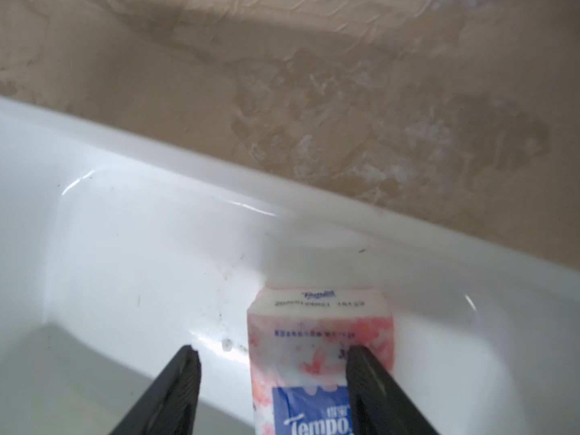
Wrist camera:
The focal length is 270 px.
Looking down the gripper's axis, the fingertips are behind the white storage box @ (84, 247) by 6.4 centimeters.
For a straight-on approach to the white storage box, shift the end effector 10.6 centimeters left and 0.2 centimeters up.
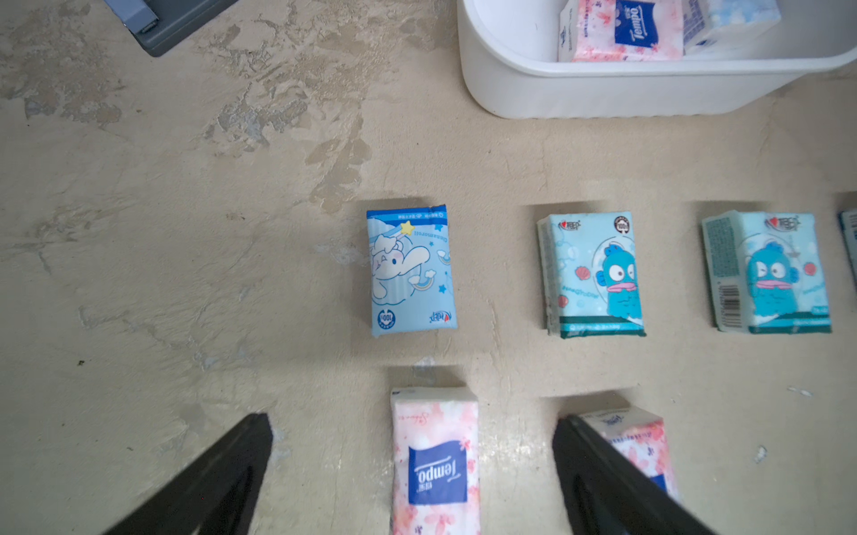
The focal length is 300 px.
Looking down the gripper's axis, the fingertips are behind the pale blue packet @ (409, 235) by 10.6 centimeters.
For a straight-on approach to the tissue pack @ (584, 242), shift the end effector 10.4 centimeters right and 1.4 centimeters up.
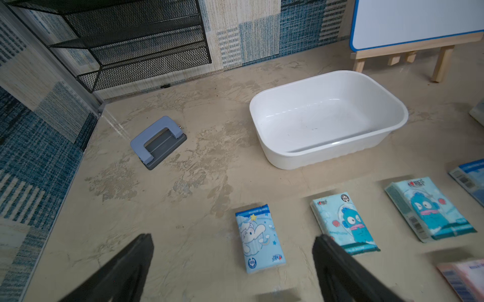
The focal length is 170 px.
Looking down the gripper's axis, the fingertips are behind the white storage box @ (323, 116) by 28.7 centimeters.
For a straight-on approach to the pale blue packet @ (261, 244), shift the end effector 3.5 centimeters right and 11.8 centimeters down.
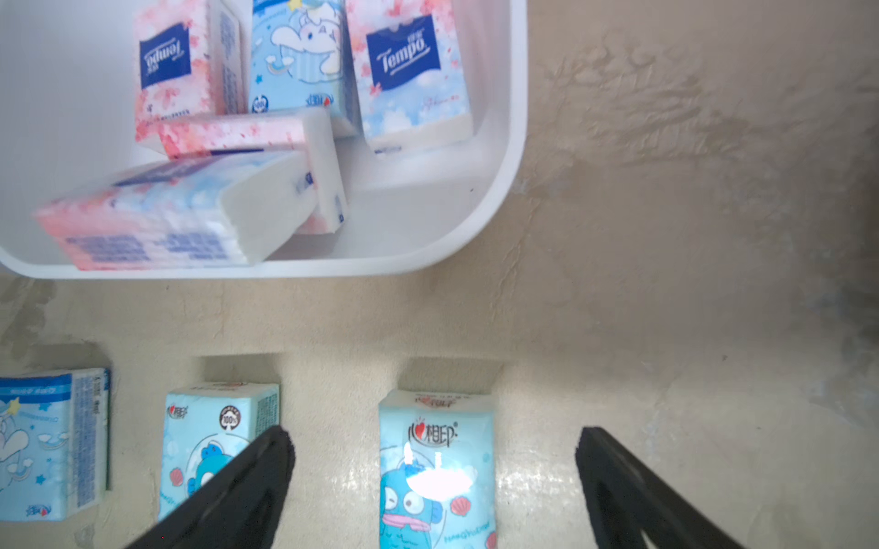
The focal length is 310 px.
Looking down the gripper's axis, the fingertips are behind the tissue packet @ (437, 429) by 3.0 centimeters.
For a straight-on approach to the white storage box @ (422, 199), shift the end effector 0.8 centimeters left and 4.5 centimeters up.
